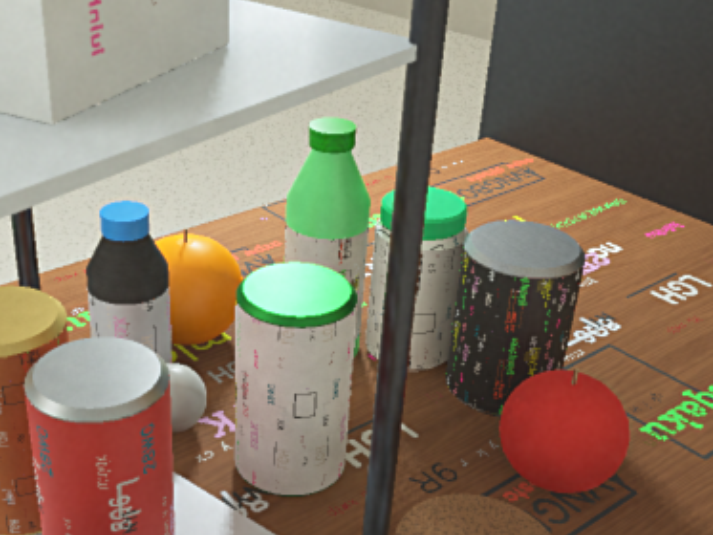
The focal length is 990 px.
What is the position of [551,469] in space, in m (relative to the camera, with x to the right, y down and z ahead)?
(0.107, 0.112, 0.555)

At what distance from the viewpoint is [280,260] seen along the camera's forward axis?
0.82m

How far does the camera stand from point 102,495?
43.4 cm

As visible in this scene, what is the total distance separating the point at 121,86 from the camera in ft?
0.97

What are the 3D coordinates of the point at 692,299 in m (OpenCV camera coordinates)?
(0.264, 0.025, 0.807)

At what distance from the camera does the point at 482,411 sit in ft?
2.12

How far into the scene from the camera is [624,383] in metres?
0.69

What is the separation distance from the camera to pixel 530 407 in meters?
0.56

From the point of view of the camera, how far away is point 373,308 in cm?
67.8

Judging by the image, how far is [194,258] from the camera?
26.03 inches

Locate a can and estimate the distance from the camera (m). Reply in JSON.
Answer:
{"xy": [293, 377], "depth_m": 0.520}

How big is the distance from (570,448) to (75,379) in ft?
0.90
